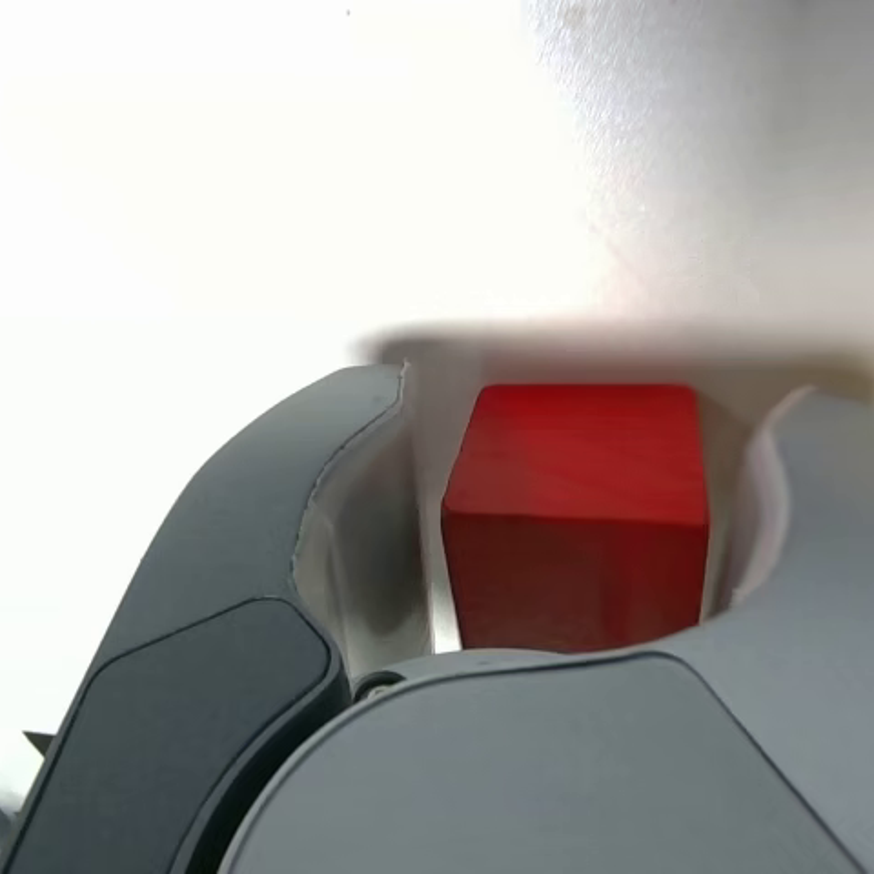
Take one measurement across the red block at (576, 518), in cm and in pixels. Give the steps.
Actual span ≈ 3.9 cm
Edges: (443, 518), (707, 518)
Span in pixels = 707 − 443 = 264 px
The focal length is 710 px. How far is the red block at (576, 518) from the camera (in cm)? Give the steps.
Distance = focal length × actual span ÷ span in pixels = 710 × 3.9 ÷ 264 = 10.5 cm
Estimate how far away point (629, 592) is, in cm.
10.9
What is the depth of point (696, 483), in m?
0.11
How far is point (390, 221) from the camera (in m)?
0.13
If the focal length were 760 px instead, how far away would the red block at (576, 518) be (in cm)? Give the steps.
Distance = focal length × actual span ÷ span in pixels = 760 × 3.9 ÷ 264 = 11.2 cm
